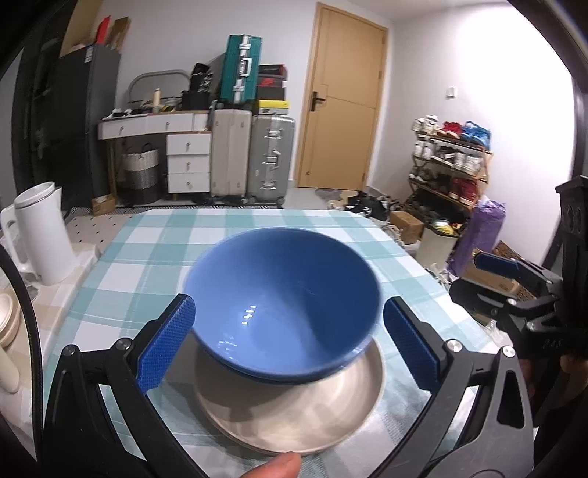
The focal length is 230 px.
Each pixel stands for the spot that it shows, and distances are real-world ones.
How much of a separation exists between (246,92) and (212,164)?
755 mm

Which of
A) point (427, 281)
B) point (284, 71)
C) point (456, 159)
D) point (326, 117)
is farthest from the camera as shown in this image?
point (326, 117)

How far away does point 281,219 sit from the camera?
717 millimetres

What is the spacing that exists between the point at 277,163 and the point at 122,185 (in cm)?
174.8

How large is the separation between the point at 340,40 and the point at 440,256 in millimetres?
2736

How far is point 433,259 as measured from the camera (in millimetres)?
1467

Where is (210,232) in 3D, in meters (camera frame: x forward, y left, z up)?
(0.591, 0.211, -0.008)

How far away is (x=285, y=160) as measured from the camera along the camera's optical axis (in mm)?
2119

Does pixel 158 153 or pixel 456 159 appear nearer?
pixel 456 159

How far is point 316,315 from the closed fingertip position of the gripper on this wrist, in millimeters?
149

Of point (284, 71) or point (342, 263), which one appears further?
point (284, 71)

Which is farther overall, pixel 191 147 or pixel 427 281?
pixel 191 147

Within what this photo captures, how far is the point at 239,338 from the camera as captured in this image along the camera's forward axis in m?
0.22

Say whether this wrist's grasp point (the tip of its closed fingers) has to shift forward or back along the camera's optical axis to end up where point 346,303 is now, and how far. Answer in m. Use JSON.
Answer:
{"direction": "forward", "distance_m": 0.113}

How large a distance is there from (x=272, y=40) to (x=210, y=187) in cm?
187.3

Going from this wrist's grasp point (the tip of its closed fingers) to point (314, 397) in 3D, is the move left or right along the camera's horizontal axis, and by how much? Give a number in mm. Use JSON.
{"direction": "right", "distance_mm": 35}

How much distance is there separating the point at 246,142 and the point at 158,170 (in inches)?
38.61

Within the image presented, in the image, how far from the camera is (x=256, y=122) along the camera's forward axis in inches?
74.42

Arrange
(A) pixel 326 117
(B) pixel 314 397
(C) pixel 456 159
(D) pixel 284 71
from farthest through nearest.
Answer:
(A) pixel 326 117 > (D) pixel 284 71 > (C) pixel 456 159 > (B) pixel 314 397

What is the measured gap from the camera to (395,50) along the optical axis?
214.7cm

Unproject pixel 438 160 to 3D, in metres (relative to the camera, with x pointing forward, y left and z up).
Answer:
(1.678, -1.419, 0.646)

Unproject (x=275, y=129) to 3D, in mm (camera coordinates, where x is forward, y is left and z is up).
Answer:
(1946, 110, 934)

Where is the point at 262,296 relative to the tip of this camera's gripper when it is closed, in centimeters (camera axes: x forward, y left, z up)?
(14.8, 3.2, -5.2)

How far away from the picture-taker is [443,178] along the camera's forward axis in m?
1.78

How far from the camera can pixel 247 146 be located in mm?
1933

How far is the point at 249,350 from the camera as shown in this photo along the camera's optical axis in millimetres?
213

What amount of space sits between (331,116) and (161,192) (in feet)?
7.35
